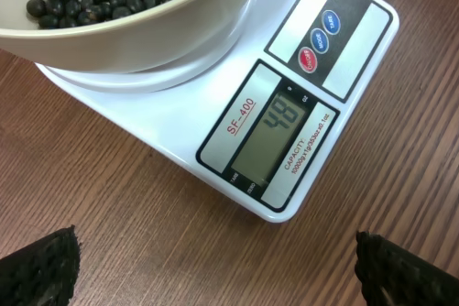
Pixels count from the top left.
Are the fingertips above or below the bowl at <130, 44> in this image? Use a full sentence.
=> In the image, the fingertips are below the bowl at <130, 44>.
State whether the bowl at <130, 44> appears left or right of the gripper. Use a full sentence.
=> In this image, the bowl at <130, 44> sits on the gripper's left.
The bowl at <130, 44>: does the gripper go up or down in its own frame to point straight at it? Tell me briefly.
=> Move up.
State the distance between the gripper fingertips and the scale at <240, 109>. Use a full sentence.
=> Measured from the fingertips, the scale at <240, 109> is 8.6 cm away.
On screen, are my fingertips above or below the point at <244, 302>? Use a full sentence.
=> The fingertips appear above the point at <244, 302> in the photo.
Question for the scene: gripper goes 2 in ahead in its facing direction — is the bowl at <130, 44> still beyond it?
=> No
